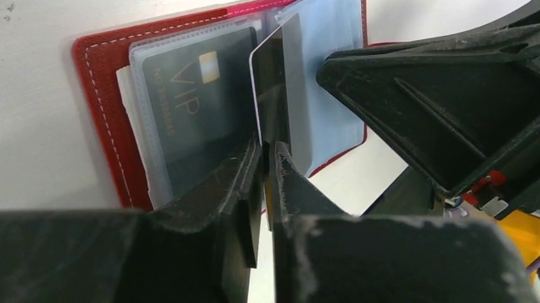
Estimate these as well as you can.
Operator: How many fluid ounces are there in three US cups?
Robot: There are 24 US fluid ounces in three US cups.
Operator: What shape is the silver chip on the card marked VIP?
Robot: The chip is gold, and squarish.
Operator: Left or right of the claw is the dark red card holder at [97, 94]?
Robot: left
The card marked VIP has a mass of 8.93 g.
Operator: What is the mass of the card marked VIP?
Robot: The card marked VIP has a mass of 8.93 g.
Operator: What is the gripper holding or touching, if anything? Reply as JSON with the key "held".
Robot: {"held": "a thin dark card-like piece in the open holder"}
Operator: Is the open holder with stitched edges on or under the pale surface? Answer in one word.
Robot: On
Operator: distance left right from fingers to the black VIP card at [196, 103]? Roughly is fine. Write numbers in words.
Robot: left: twenty-five millimetres
